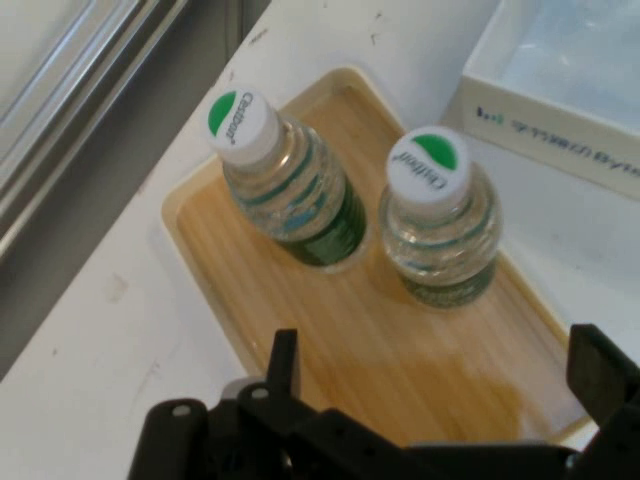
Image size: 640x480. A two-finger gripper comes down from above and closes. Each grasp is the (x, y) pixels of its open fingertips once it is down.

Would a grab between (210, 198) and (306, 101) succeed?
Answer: Yes

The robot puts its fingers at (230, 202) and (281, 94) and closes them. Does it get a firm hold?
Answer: Yes

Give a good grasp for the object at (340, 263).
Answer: [[201, 179], [319, 130]]

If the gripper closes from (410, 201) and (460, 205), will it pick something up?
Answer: No

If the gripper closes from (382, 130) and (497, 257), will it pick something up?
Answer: Yes

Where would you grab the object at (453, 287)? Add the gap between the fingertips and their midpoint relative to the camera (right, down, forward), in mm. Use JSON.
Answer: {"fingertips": [[374, 203], [501, 202]], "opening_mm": 53, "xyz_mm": [48, -15, 256]}

